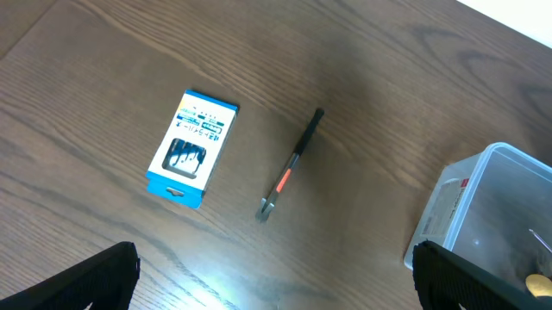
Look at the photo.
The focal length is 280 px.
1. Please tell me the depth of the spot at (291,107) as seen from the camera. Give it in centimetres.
approximately 42.3 cm
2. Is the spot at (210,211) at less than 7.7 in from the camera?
no
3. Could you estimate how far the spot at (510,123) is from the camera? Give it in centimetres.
approximately 44.3 cm
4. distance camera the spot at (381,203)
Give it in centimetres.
approximately 40.0 cm
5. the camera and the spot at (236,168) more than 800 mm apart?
no
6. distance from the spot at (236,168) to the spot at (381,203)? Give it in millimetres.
approximately 212 mm
